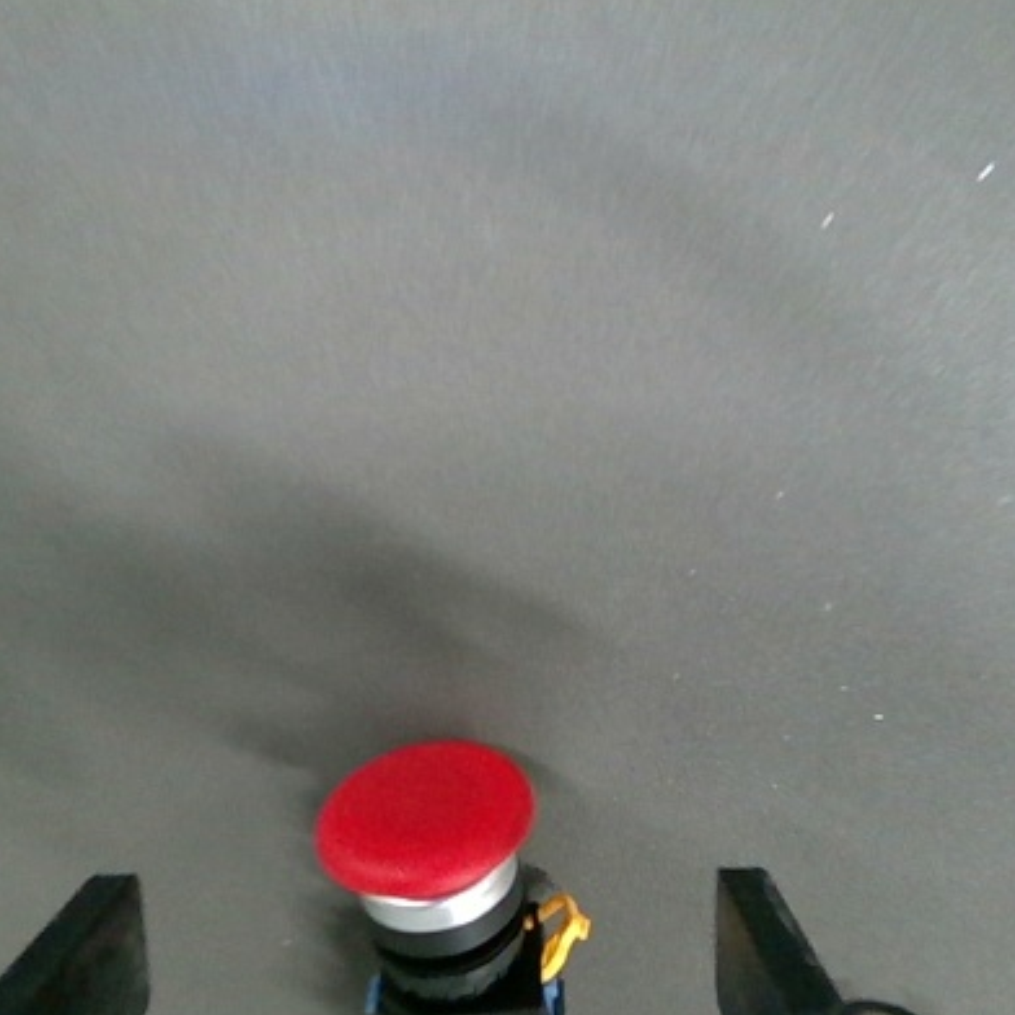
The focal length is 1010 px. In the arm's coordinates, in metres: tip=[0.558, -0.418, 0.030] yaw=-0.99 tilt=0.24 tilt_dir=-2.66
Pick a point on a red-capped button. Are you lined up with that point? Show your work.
Red-capped button: pixel (441, 923)
Where the gripper would land: (436, 920)
Error right in the image ~ 0.000 m
Error up in the image ~ -0.001 m
Image right, in the arm's axes = (cos(yaw), sin(yaw)) = (cos(-0.99), sin(-0.99)) = (0.549, -0.836)
Image up, in the arm's axes = (-sin(yaw), cos(yaw)) = (0.836, 0.549)
Move = error right * image right + error up * image up = 0.000 * (0.549, -0.836) + (-0.001) * (0.836, 0.549) = (-0.001, -0.001) m
New position = tip + move = (0.558, -0.418) + (-0.001, -0.001) = (0.557, -0.419) m
Length of the move = sqrt((-0.001)**2 + (-0.001)**2) = 0.001 m
Lined up (within 0.02 m)? 0.001 < 0.02, so yes
